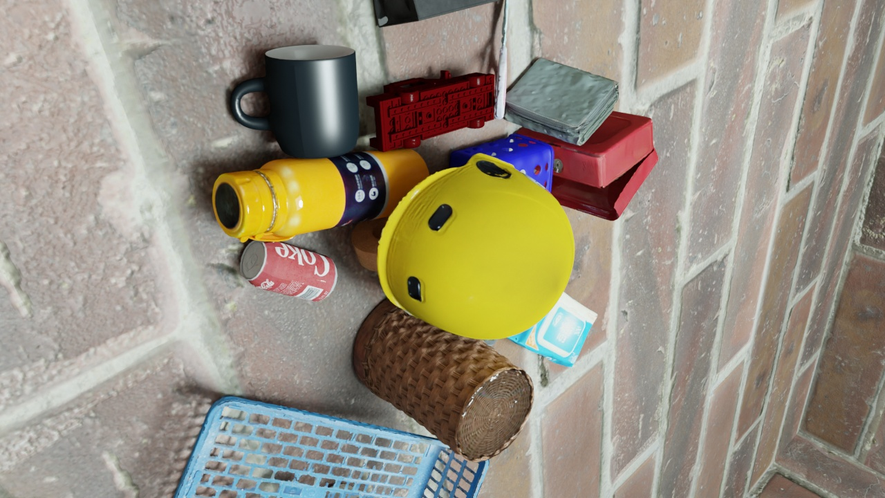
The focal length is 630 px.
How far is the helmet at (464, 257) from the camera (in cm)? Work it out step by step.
Opposite edges: (377, 248), (575, 250)
Real size ≈ 21.9 cm
Apparent size = √((575 - 377)² + (250 - 248)²) = 198 px
Depth = focal length × real size / apparent size = 630 × 21.9 / 198 = 69.7 cm
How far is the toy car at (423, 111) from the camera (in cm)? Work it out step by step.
Opposite edges: (375, 122), (494, 92)
Real size ≈ 14.3 cm
Apparent size = √((494 - 375)² + (122 - 92)²) = 123 px
Depth = focal length × real size / apparent size = 630 × 14.3 / 123 = 73.2 cm
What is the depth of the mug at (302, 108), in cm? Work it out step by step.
Opposite edges: (230, 101), (358, 101)
Real size ≈ 12.5 cm
Apparent size = 358 - 230 = 128 px
Depth = focal length × real size / apparent size = 630 × 12.5 / 128 = 61.5 cm
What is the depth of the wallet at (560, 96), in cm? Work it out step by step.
Opposite edges: (512, 84), (608, 116)
Real size ≈ 13.3 cm
Apparent size = √((608 - 512)² + (116 - 84)²) = 101 px
Depth = focal length × real size / apparent size = 630 × 13.3 / 101 = 83.0 cm
